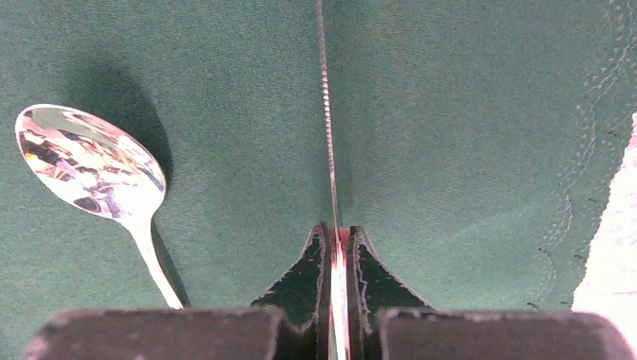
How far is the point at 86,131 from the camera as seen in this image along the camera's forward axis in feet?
0.38

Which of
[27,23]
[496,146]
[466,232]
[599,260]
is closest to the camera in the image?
[27,23]

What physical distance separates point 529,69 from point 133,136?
13.6 centimetres

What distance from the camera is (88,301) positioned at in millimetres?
169

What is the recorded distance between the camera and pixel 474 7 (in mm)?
126

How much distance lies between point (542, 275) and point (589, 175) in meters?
0.06

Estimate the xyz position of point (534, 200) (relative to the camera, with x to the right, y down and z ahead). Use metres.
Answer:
(0.094, 0.009, 0.171)

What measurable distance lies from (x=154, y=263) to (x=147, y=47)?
79 mm

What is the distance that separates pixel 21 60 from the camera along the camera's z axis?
0.12 m

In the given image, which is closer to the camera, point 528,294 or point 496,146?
point 496,146

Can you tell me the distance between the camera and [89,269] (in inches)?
6.35

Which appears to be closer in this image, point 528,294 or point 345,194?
point 345,194

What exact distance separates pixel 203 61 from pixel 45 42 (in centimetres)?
4.2

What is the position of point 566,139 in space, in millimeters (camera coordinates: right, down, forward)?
(99, -16, 156)

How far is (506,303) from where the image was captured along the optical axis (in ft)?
0.67

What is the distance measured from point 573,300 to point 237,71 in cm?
20.9

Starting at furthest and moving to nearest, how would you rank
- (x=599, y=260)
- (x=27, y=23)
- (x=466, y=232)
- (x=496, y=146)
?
1. (x=599, y=260)
2. (x=466, y=232)
3. (x=496, y=146)
4. (x=27, y=23)

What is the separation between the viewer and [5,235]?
149 millimetres

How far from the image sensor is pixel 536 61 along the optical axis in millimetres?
138

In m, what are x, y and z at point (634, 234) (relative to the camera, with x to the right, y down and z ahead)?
(0.159, 0.028, 0.193)

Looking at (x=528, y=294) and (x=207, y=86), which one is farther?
(x=528, y=294)

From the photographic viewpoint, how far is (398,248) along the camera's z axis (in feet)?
0.58

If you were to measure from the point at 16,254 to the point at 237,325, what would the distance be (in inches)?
6.25
